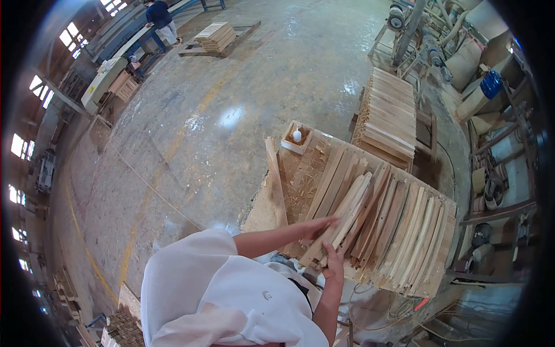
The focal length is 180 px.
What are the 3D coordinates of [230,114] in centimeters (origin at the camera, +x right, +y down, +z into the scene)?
(-50.2, -63.5, 173.4)

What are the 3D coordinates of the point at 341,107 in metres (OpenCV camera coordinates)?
(0.644, -0.701, 1.652)

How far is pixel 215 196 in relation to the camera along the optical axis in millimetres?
1530

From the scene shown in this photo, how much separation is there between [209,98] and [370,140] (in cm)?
178.1

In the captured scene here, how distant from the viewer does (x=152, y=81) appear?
84.66 inches

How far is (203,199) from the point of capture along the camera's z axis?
60.11 inches

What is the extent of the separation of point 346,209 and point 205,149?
149.7 centimetres

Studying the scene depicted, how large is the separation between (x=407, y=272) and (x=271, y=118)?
1628 millimetres

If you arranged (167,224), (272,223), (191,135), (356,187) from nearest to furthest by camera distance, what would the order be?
(356,187) → (272,223) → (167,224) → (191,135)

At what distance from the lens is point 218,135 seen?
1683mm

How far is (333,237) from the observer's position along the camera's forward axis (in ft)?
1.66

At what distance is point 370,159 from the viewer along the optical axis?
2.467 ft

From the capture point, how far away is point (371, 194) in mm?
649

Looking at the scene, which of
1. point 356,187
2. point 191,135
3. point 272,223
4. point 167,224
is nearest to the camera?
point 356,187

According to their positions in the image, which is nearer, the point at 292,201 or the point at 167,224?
the point at 292,201

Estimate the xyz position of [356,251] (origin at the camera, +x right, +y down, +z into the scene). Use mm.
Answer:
(307, 302, 609)

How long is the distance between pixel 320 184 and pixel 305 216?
144 millimetres

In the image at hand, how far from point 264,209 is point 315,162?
0.30 m

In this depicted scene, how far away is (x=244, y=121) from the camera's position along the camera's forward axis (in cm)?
171.8

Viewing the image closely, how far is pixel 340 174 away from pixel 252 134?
118.2 centimetres

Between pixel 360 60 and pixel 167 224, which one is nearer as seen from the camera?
pixel 167 224

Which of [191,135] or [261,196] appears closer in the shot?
[261,196]

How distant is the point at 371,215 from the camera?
2.083ft
